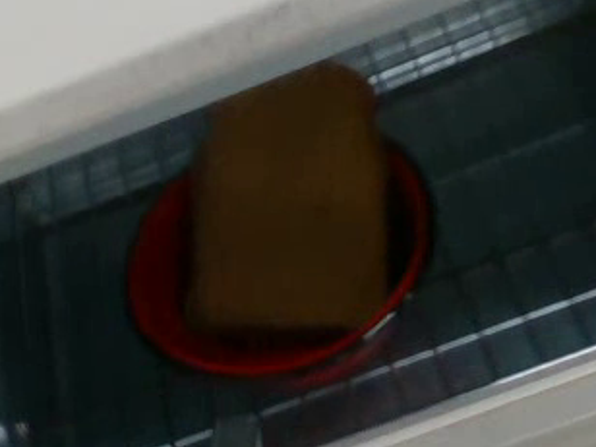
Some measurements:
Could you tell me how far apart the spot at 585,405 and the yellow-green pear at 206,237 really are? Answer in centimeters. I can't answer that: there isn't a yellow-green pear in the photo.
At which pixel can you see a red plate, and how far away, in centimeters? 171,316, 62.6 cm
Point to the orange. I can't see the orange here.
